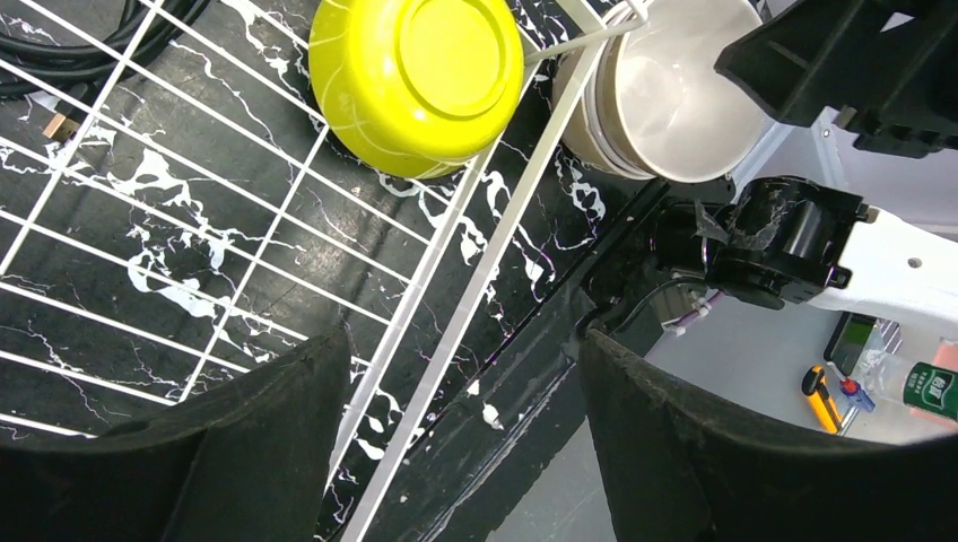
L/R offset to the yellow bowl located at (414, 59) from the tips?
A) right 0.9 inches
B) left 0.9 inches
Answer: B
What's the approach-axis offset to the yellow bowl located at (414, 59) from the fingertips?
A) 9.6 inches
B) 5.1 inches
Answer: B
